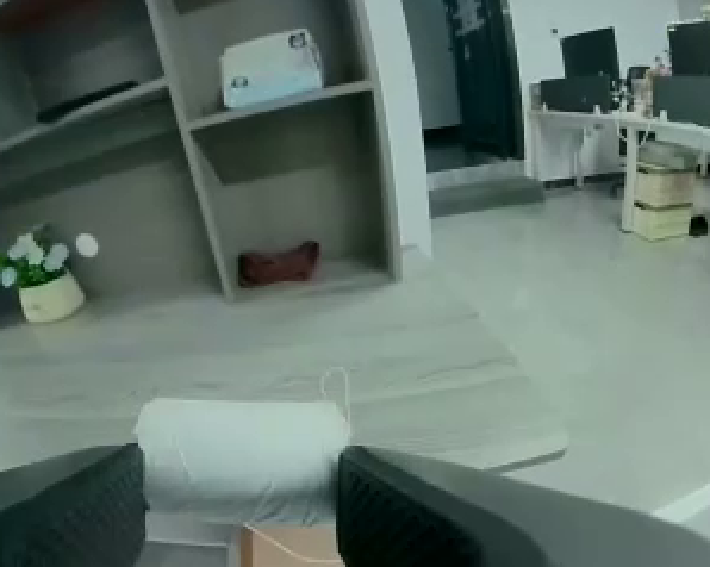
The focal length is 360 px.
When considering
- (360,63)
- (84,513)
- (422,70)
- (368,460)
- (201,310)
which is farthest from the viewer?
(422,70)

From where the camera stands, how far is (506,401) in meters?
0.30

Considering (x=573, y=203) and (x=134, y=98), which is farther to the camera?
(x=573, y=203)

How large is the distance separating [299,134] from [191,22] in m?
0.24

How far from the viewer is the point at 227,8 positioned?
43.2 centimetres

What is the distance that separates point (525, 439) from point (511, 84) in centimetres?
354.3

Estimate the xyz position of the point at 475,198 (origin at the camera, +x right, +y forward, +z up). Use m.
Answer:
(1.014, 3.015, 0.686)

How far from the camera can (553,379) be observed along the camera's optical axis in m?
1.29

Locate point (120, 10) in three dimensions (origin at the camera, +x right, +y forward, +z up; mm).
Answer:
(-338, 392, 436)

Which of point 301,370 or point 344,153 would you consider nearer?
point 301,370

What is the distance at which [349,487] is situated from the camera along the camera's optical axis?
0.298ft

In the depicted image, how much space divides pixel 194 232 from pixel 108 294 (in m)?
0.23

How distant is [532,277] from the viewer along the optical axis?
195.1cm

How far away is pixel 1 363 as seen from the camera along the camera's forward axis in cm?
38.4

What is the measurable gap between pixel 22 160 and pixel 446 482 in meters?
0.77

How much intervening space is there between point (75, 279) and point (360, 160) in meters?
0.58

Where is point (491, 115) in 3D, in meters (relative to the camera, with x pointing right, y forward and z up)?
(1.381, 3.348, 1.579)

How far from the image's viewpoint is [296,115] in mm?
524

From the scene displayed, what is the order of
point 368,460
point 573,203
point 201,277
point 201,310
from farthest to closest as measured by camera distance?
point 573,203, point 201,277, point 201,310, point 368,460

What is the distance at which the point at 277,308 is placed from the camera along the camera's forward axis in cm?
48.9

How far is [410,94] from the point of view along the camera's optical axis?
54.0cm

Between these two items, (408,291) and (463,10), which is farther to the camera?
(463,10)

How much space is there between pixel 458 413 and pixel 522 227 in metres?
2.61
